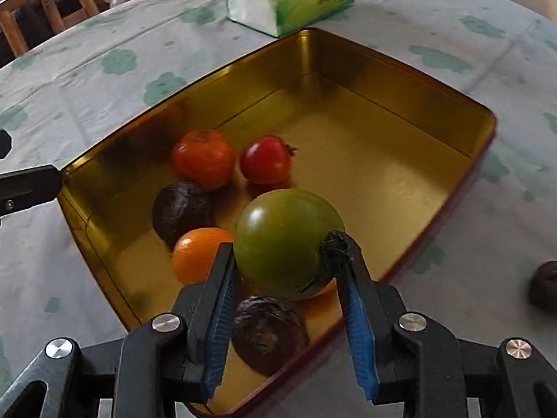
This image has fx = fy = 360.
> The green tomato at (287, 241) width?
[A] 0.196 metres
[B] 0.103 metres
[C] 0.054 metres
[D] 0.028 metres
D
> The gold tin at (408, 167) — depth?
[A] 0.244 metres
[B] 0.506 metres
A
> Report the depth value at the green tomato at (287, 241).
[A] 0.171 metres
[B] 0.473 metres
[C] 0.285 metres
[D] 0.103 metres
D
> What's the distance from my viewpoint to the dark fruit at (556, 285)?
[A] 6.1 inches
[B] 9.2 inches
A
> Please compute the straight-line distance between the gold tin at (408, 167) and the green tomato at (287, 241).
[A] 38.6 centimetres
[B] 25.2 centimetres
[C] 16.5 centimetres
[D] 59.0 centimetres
C
